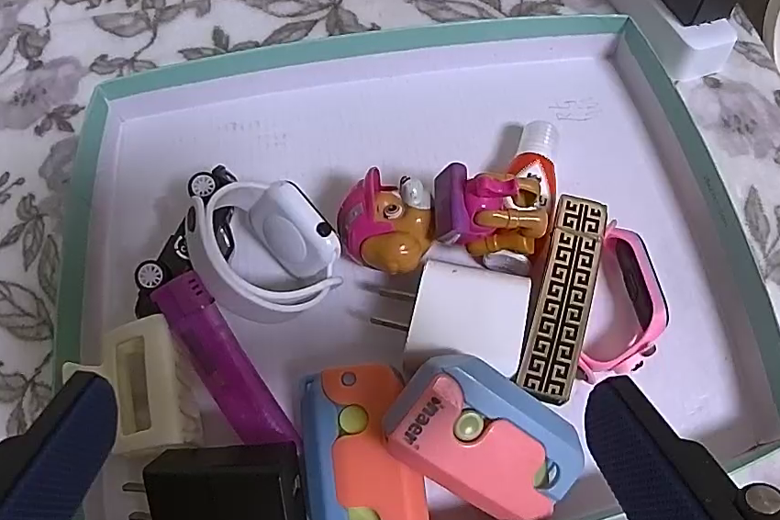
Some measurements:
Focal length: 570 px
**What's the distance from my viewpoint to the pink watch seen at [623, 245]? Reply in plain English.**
Depth: 8.8in.

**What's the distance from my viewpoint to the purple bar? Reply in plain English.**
Depth: 7.9in.

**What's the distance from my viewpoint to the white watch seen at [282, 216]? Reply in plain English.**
Depth: 8.6in.

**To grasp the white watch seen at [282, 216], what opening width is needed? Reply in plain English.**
Probably around 2.1in.

